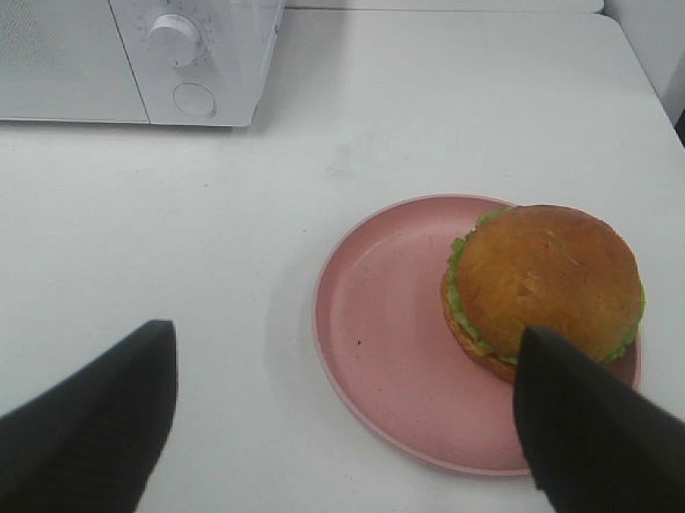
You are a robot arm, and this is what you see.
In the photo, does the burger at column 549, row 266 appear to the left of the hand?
no

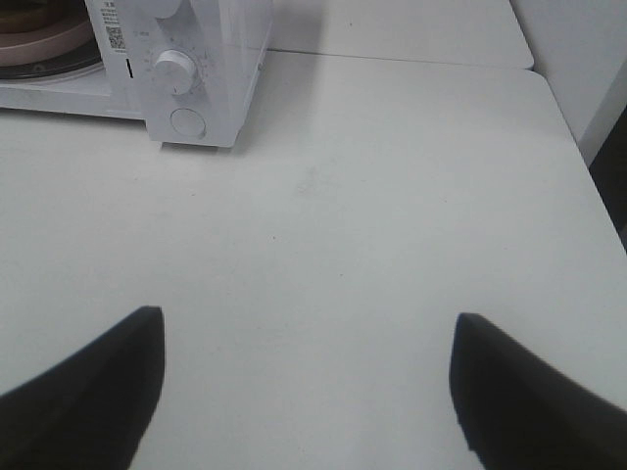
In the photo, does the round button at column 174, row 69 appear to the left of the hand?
yes

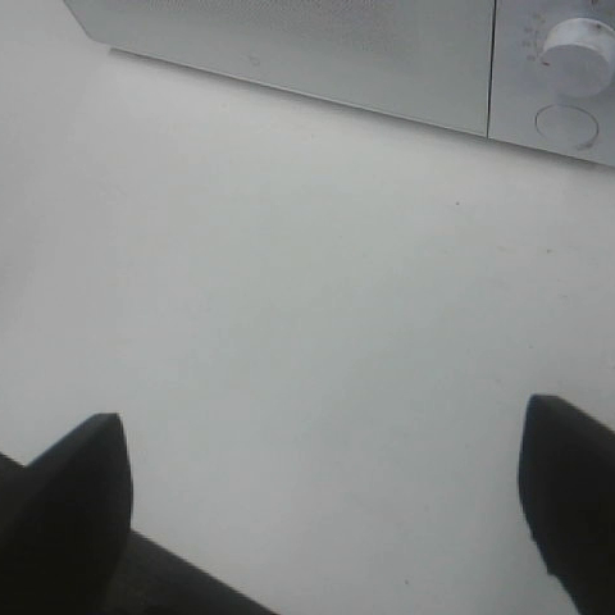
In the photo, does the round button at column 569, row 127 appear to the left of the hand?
no

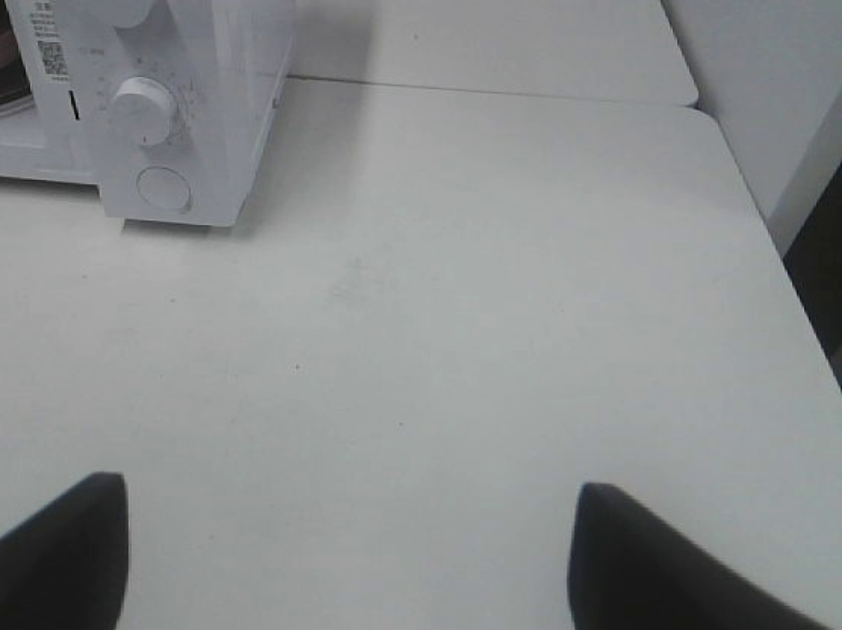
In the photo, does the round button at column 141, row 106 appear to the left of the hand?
yes

